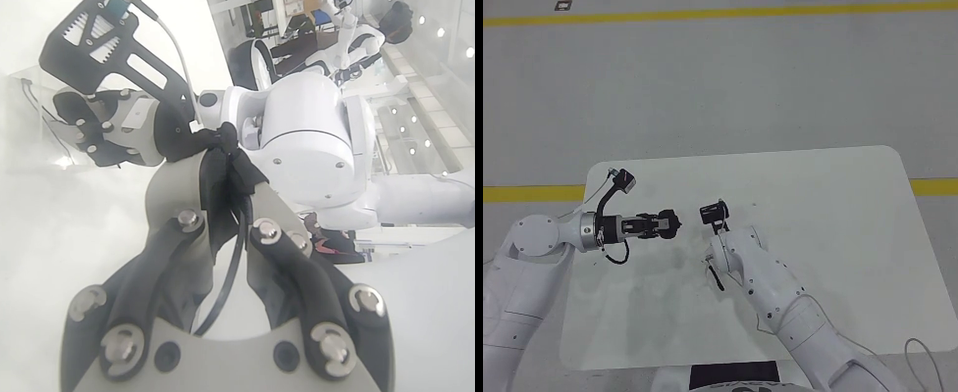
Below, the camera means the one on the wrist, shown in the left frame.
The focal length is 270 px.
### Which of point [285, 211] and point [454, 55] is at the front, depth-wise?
Point [285, 211].

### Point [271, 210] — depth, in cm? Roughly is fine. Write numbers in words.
Ten centimetres.

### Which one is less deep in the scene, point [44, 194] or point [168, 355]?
Point [168, 355].

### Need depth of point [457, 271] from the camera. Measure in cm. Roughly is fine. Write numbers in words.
Thirty-seven centimetres.

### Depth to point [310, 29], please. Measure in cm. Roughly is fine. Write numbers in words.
Two hundred forty centimetres.

